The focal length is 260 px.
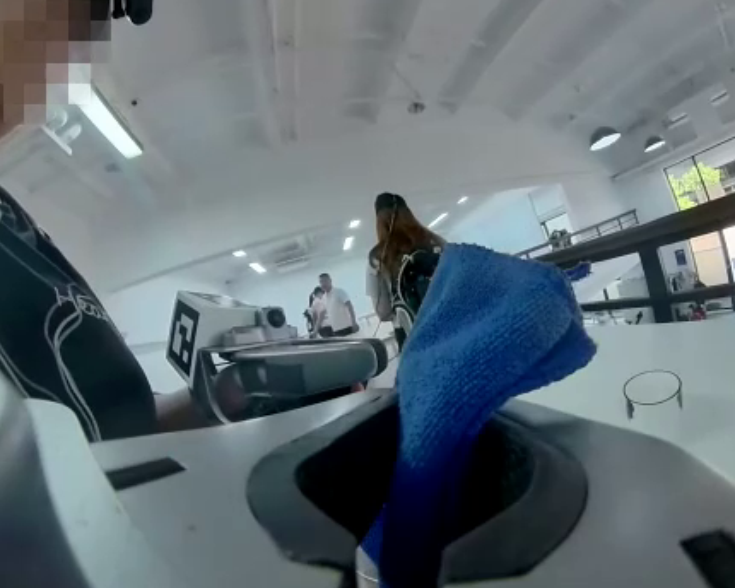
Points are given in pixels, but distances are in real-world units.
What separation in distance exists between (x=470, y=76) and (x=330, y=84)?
1.89m

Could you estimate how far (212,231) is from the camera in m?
3.29

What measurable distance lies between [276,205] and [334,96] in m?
1.57

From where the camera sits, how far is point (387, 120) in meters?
3.22

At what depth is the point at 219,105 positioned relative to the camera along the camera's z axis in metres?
2.23

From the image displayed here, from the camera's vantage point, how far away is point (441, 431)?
0.263 ft

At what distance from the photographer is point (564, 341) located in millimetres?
72

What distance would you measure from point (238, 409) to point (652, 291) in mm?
990

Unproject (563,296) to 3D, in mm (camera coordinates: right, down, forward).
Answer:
(67, 2, 74)

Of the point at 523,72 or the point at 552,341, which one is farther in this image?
the point at 523,72

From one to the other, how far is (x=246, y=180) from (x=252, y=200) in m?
0.28

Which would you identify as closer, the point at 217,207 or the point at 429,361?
the point at 429,361

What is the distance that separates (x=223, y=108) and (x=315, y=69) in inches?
42.38

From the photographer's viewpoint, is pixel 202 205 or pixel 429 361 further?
pixel 202 205

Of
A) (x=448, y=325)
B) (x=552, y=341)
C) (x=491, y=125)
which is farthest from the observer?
(x=491, y=125)

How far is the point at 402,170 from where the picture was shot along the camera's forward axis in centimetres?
345.6

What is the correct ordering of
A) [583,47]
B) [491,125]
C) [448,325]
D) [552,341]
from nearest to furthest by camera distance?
[552,341], [448,325], [583,47], [491,125]

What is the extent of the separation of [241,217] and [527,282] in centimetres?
380.9

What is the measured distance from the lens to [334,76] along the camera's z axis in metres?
2.31

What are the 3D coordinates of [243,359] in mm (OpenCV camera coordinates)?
(-94, 50, 193)

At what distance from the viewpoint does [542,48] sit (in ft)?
6.42

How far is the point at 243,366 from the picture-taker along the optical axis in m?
0.19

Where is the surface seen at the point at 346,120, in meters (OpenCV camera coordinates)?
(-0.376, -2.318, 3.083)
